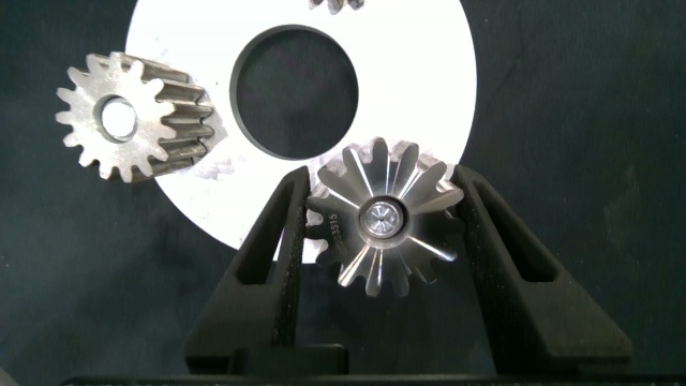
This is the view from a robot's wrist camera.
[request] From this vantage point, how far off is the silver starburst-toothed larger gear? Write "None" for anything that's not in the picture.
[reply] 109 mm
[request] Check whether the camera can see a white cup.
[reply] Nope
